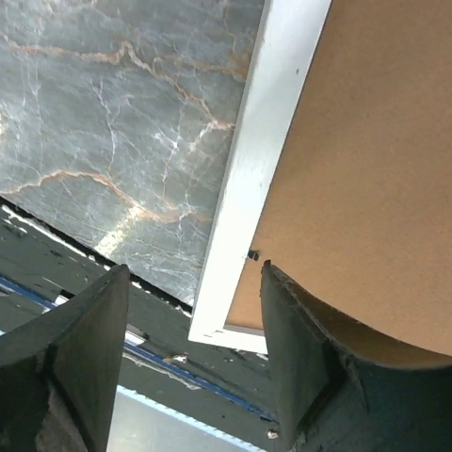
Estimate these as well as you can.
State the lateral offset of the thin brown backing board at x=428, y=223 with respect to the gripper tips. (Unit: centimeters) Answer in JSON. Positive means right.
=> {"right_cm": 10.8}
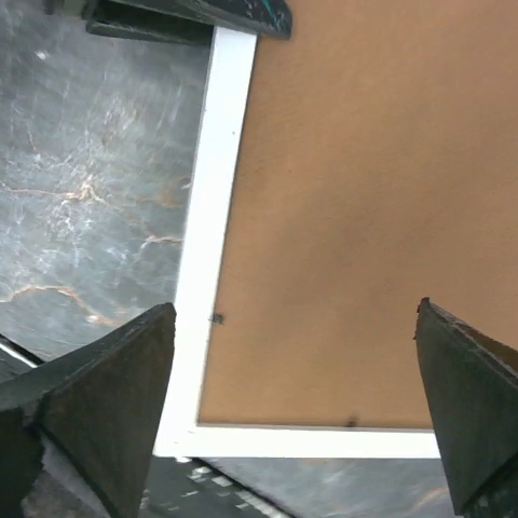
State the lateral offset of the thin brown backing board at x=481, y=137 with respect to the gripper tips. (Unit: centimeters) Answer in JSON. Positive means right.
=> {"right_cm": 11.5}
